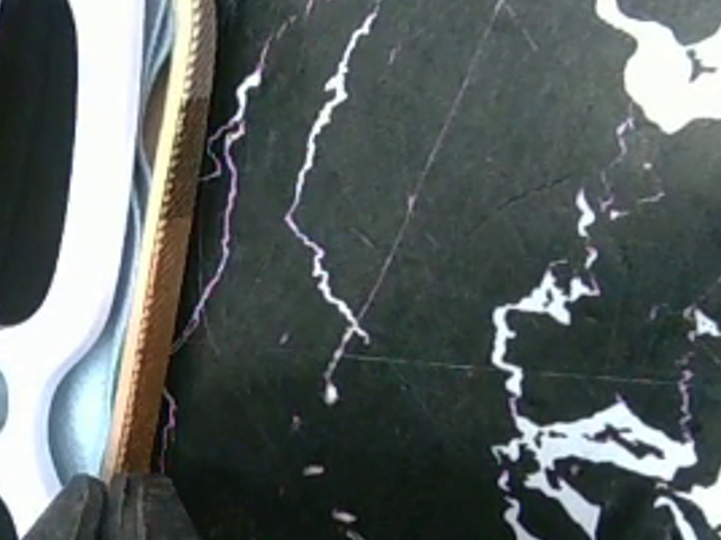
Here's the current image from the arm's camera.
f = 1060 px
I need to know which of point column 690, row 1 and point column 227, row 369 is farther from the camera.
point column 227, row 369
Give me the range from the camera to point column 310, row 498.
6.0 inches
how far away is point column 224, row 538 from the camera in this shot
6.2 inches
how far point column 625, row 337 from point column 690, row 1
1.6 inches
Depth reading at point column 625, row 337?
5.5 inches
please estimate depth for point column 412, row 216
5.8 inches
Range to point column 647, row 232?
5.4 inches
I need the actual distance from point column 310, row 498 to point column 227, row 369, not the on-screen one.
0.9 inches
